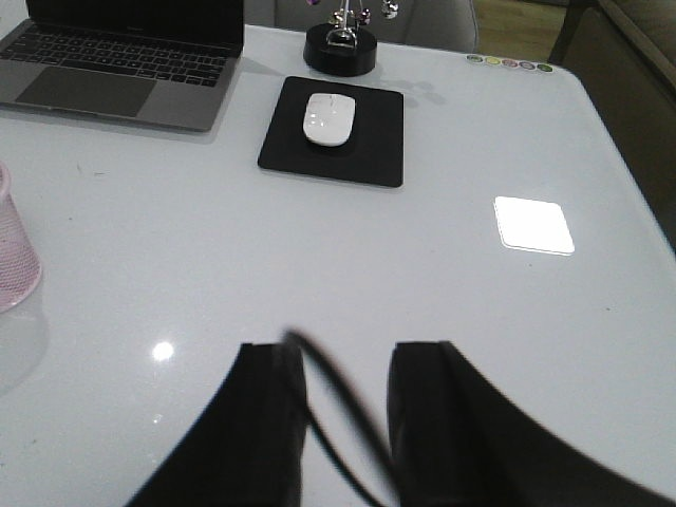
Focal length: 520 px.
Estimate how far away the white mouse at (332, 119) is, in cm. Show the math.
True size ≈ 5.7 cm
Opposite edges: (305, 114), (352, 124)
Apparent size = sqrt((352 - 305)^2 + (124 - 114)^2) = 48 px
Distance from the camera = focal length * true size / apparent size = 520 * 5.7 / 48 = 61.8 cm
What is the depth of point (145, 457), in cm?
34.9
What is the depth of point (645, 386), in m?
0.431
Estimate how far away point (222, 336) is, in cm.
41.9
